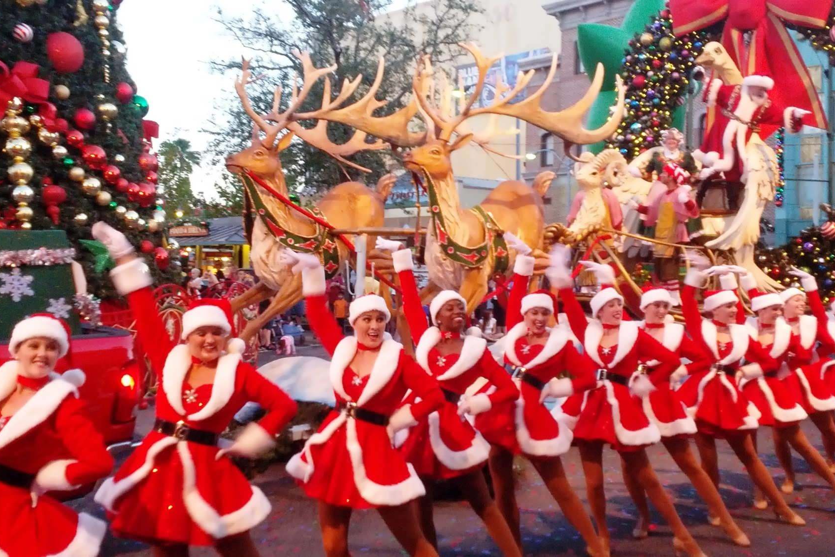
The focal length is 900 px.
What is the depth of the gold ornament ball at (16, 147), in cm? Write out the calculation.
Edges: (3, 149), (31, 149)
Actual size ≈ 29.4 cm
Size in the image = 31 − 3 = 28 px
Distance from the camera = focal length × actual size ÷ size in the image = 900 × 29.4 ÷ 28 = 945.0 cm
